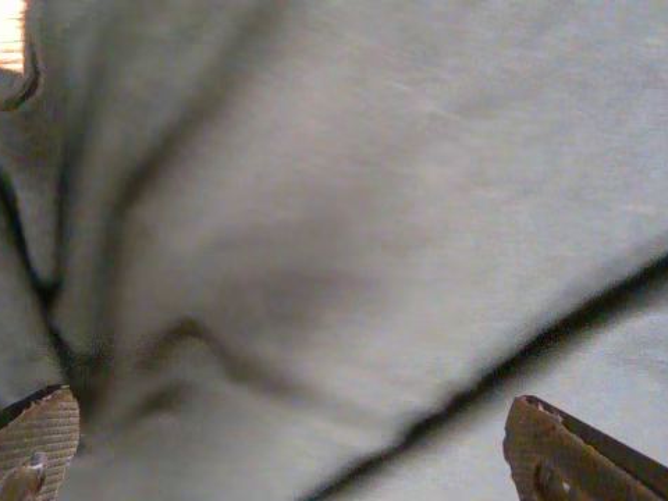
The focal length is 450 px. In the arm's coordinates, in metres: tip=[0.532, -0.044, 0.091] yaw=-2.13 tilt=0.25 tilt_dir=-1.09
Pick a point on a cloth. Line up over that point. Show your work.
Cloth: pixel (256, 221)
Going straight down, the gripper lands at: (262, 277)
Offset right in the image ≈ -0.002 m
Offset up in the image ≈ 0.024 m
Image right, in the arm's axes = (cos(yaw), sin(yaw)) = (cos(-2.13), sin(-2.13)) = (-0.531, -0.848)
Image up, in the arm's axes = (-sin(yaw), cos(yaw)) = (0.848, -0.531)
Move = offset right × image right + offset up × image up = -0.002 × (-0.531, -0.848) + 0.024 × (0.848, -0.531) = (0.021, -0.011) m
New position = tip + move = (0.532, -0.044) + (0.021, -0.011) = (0.553, -0.055) m
Length of the move = √(0.021² + (-0.011)²) = 0.024 m
Lined up to begin with (within 0.02 m)? 0.024 ≥ 0.02, so no
